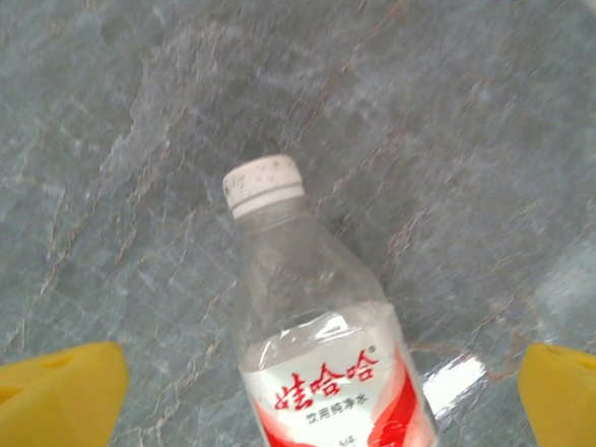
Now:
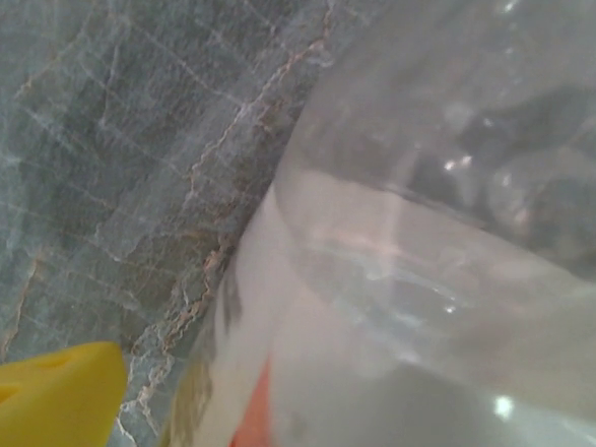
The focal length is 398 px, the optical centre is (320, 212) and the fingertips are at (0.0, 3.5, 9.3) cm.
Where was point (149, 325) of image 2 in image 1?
[171, 382]
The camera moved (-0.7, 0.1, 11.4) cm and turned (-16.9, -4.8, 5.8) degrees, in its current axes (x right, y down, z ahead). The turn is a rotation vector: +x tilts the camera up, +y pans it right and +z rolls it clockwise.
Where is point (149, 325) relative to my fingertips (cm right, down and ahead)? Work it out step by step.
Same point in image 1: (171, 382)
Lens distortion: small
With the camera's turn undone = (171, 382) rotated by (16.9, 4.8, -5.8) degrees = (228, 264)
Disparity in x = 228 − 149 = 79 px
Pixels from centre = 228 − 320 = -92 px
Depth = (focal length × move right − pixels from centre × move ahead) ÷ disparity = (398 × (-0.7) − (-92) × 11.4) ÷ 79 = (-278.6 − (-1048.8)) ÷ 79 = 770.2 ÷ 79 = 9.7 cm
Right of the camera = (x − centre x) × depth ÷ focal length = (149 − 320) × 9.7 ÷ 398 = -4.2 cm
Down from the camera = (y − centre y) × depth ÷ focal length = (325 − 212) × 9.7 ÷ 398 = 2.8 cm
Offset = (right, down, depth) − fingertips = (-4.2, 2.8, 9.7) − (0.0, 3.5, 9.3) = (-4.2, -0.7, 0.4) cm
Would closing now pinch that exact spot? maybe
